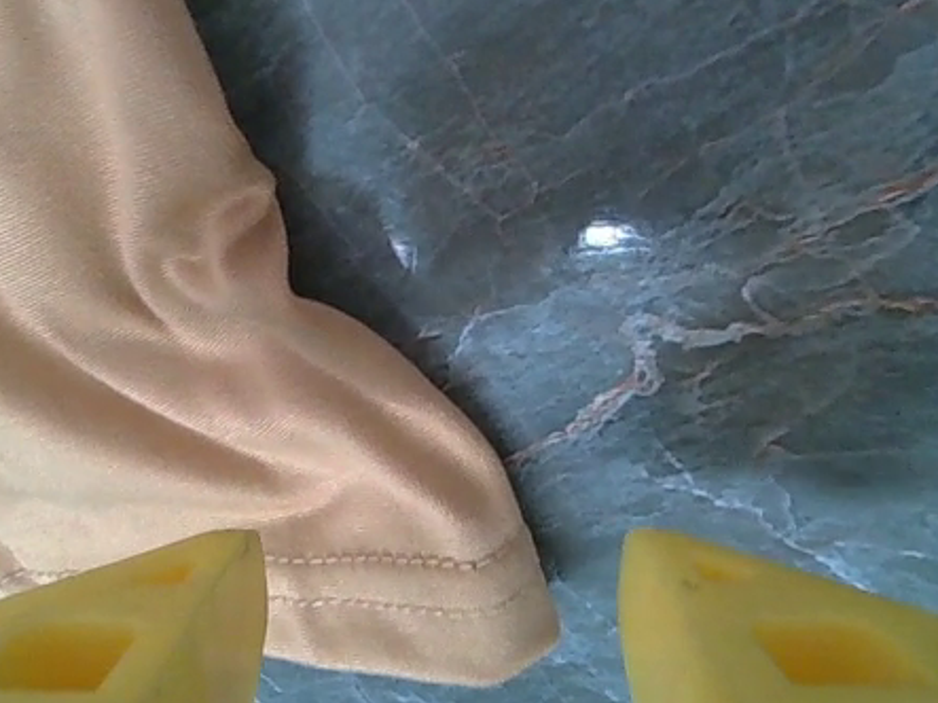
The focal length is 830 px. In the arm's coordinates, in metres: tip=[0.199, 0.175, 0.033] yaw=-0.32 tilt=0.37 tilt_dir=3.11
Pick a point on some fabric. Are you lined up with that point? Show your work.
Fabric: at (41, 363)
Where the gripper would land: (489, 458)
Gap right in the image ≈ -0.065 m
Gap up in the image ≈ 0.003 m
Image right, in the arm's axes = (cos(yaw), sin(yaw)) = (cos(-0.32), sin(-0.32)) = (0.949, -0.315)
Image up, in the arm's axes = (-sin(yaw), cos(yaw)) = (0.315, 0.949)
Move = gap right · image right + gap up · image up = -0.065 · (0.949, -0.315) + 0.003 · (0.315, 0.949) = (-0.061, 0.023) m
New position = tip + move = (0.199, 0.175) + (-0.061, 0.023) = (0.138, 0.198) m
Length of the move = √((-0.061)² + 0.023²) = 0.065 m
Lined up (within 0.02 m)? 0.065 ≥ 0.02, so no
